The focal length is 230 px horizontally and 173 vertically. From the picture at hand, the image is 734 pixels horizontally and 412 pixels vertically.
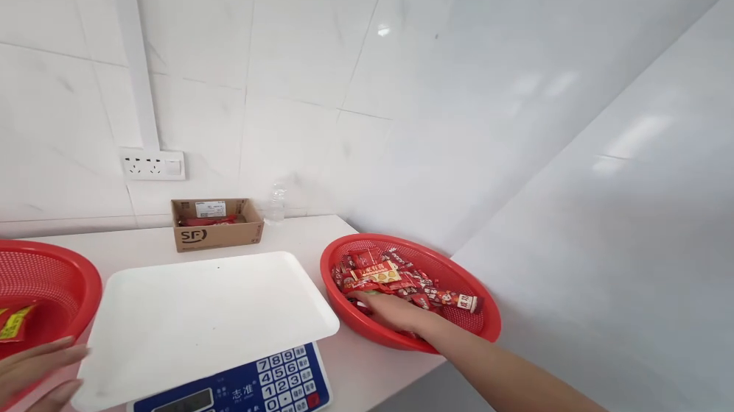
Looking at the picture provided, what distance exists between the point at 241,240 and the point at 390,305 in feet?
1.314

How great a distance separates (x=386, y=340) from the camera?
0.362m

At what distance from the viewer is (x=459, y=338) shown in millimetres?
333

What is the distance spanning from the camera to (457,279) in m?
0.583

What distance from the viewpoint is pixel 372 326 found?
35.8 cm

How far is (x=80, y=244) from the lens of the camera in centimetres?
64.5

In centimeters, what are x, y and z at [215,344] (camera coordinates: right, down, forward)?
(-18.5, 23.2, 23.8)

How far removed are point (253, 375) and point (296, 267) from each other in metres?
0.209

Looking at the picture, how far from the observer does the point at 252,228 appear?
1.743 ft

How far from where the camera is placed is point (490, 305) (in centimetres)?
49.9

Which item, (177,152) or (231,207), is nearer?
(177,152)

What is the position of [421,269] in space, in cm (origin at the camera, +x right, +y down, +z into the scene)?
(13.0, 21.4, 62.7)

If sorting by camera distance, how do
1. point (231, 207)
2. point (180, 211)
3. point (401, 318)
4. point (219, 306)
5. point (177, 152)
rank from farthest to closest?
point (231, 207) → point (180, 211) → point (177, 152) → point (401, 318) → point (219, 306)

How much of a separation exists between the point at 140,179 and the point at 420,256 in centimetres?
70.6

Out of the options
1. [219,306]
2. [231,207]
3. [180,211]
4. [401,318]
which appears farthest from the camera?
[231,207]

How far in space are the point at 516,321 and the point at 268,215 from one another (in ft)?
2.181

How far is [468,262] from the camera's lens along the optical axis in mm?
586

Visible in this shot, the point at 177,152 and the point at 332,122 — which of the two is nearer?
the point at 177,152

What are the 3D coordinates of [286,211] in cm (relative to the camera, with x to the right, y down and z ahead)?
(-25.9, 2.4, 71.6)

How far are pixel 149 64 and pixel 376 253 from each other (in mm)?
651

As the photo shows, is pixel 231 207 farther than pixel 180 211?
Yes

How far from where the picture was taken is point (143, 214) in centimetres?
46.1

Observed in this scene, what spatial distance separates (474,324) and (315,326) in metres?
0.325
